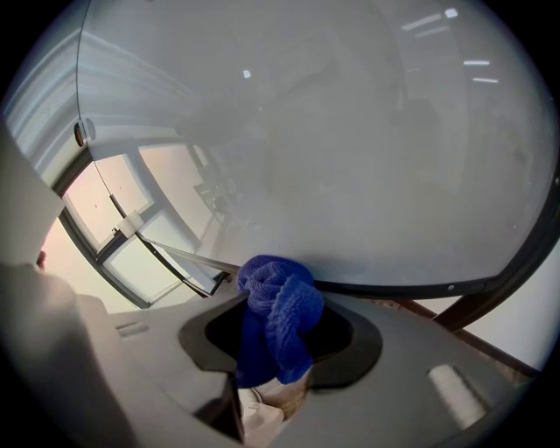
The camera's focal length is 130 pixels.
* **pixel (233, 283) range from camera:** 1.247 m
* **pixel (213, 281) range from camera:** 1.213 m
